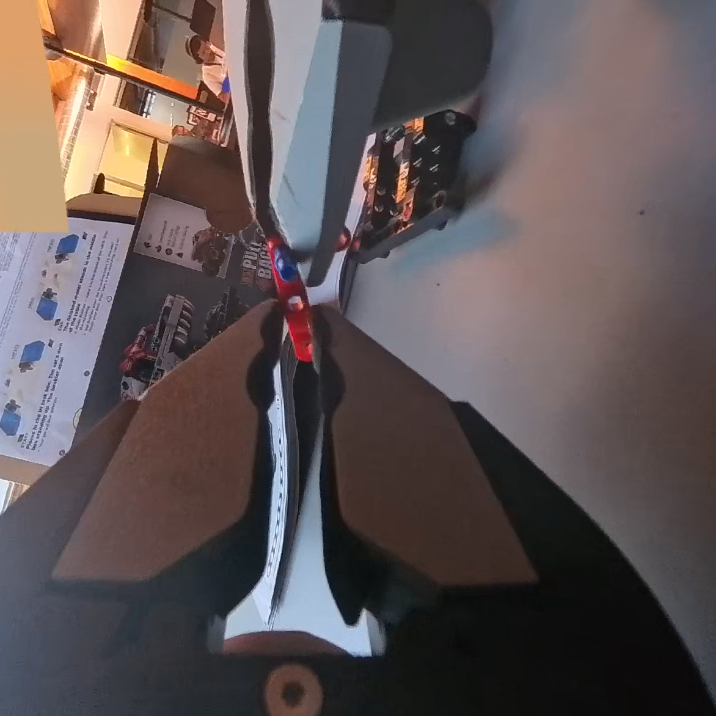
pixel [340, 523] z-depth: 72 millimetres
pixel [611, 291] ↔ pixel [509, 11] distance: 145 millimetres
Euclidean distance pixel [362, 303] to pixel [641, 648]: 220 millimetres
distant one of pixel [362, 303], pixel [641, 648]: pixel [362, 303]
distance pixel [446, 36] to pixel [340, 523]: 113 millimetres
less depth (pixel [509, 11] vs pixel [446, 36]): pixel [446, 36]
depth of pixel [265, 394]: 111 millimetres
